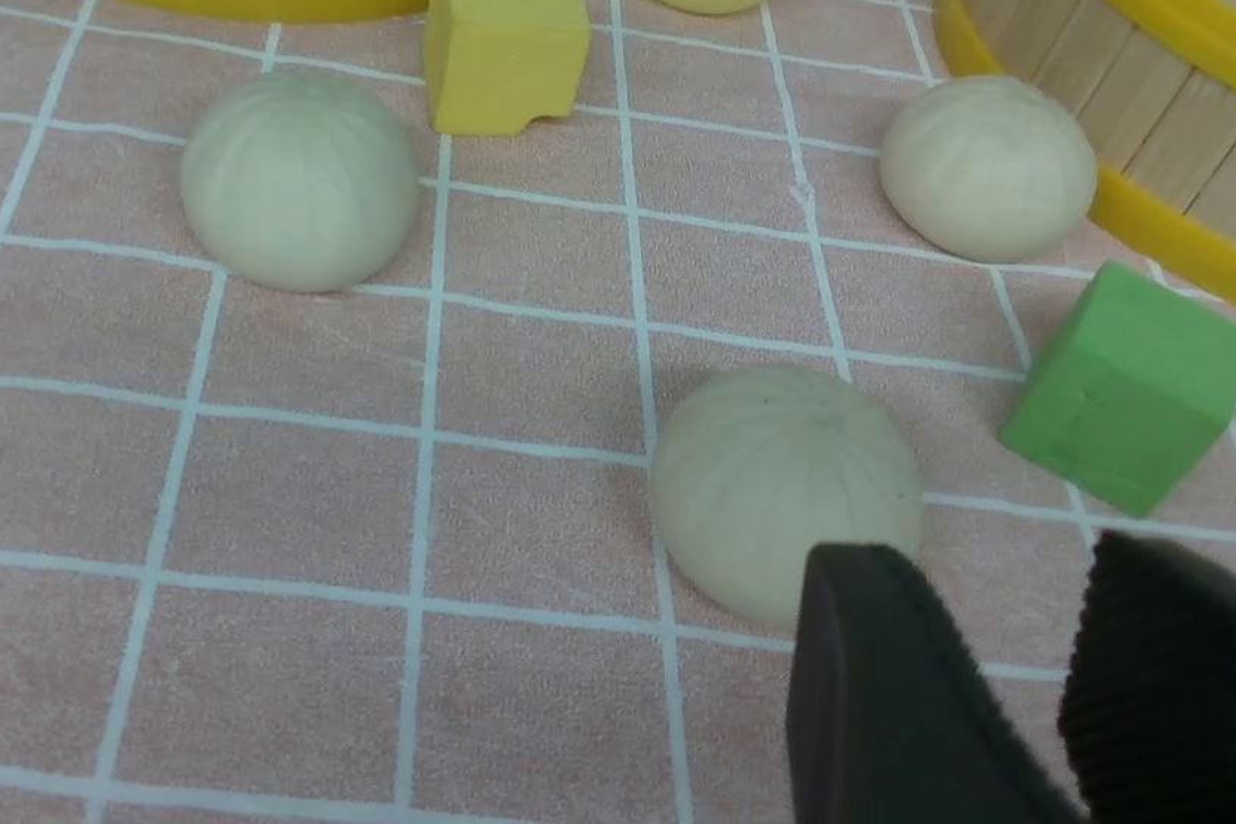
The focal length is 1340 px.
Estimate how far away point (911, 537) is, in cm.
25.7
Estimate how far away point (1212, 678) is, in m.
0.098
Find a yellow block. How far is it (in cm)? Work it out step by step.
Pixel: (506, 43)
Endpoints: (423, 38), (588, 50)
Apparent size = √((588 − 423)² + (50 − 38)²) = 165 px
True size ≈ 4.3 cm
Depth = focal length × true size ÷ apparent size = 1340 × 4.3 ÷ 165 = 34.9 cm
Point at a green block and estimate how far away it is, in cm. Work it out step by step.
Pixel: (1135, 387)
Endpoints: (1079, 486), (1184, 296)
Apparent size = √((1184 − 1079)² + (486 − 296)²) = 217 px
True size ≈ 4.8 cm
Depth = focal length × true size ÷ apparent size = 1340 × 4.8 ÷ 217 = 29.6 cm
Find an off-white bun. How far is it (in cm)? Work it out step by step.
Pixel: (783, 491)
Endpoints: (668, 551), (892, 419)
Apparent size = √((892 − 668)² + (551 − 419)²) = 260 px
True size ≈ 5.2 cm
Depth = focal length × true size ÷ apparent size = 1340 × 5.2 ÷ 260 = 26.8 cm
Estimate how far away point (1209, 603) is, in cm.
10.3
